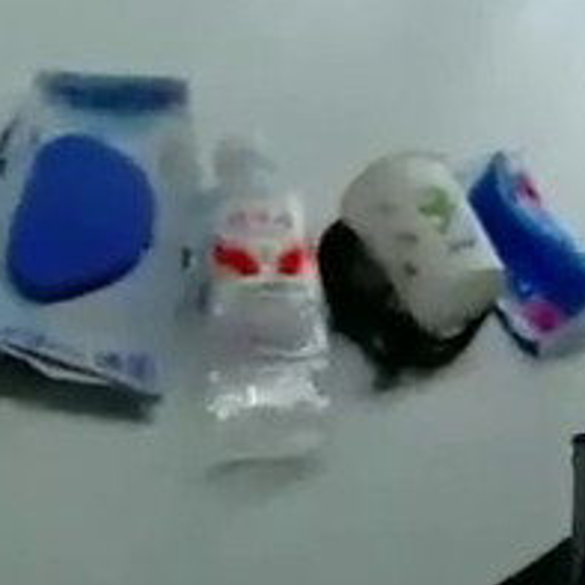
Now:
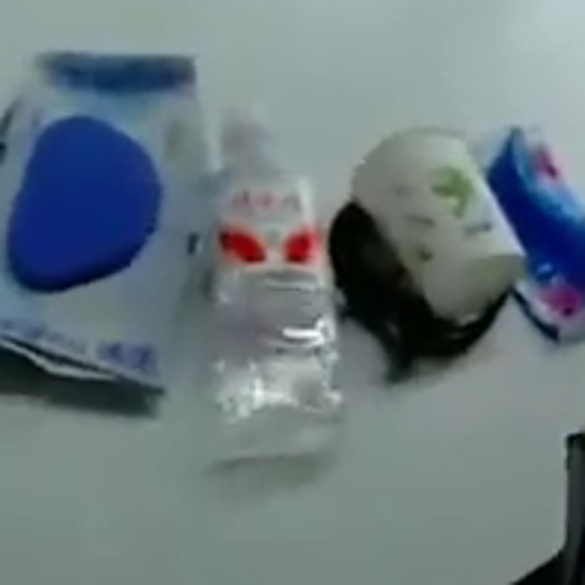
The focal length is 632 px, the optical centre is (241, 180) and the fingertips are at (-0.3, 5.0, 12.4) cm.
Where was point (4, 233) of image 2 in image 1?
[4, 245]
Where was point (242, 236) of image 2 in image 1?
[236, 250]
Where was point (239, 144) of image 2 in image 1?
[231, 164]
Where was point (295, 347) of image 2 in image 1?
[286, 355]
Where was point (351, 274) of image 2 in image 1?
[340, 291]
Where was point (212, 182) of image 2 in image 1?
[205, 200]
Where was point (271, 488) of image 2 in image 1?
[267, 493]
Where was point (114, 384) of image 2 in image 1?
[110, 389]
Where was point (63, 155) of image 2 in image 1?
[61, 171]
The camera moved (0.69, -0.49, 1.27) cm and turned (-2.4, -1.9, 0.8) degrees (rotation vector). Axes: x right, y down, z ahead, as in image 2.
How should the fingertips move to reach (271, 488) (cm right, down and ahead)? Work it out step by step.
Match in image 1: (267, 493)
Lens distortion: significant, but it mostly cancels in the depth
Corrected for the turn = (267, 493) rotated by (2.4, 1.9, -0.8) degrees = (291, 461)
Disparity in y = 461 − 488 = -27 px
Pixels from centre = 461 − 180 = 281 px
Depth = (focal length × move down − pixels from centre × move ahead) ÷ disparity = (632 × (-0.49) − 281 × 1.27) ÷ (-27) = (-309.68 − 356.87) ÷ (-27) = -666.55 ÷ (-27) = 24.7 cm
Right of the camera ≈ 1.3 cm
Down from the camera ≈ 13.2 cm
Offset = (right, down, depth) − fingertips = (1.3, 13.2, 24.7) − (-0.3, 5.0, 12.4) = (1.6, 8.2, 12.3) cm
Between the fingers? no
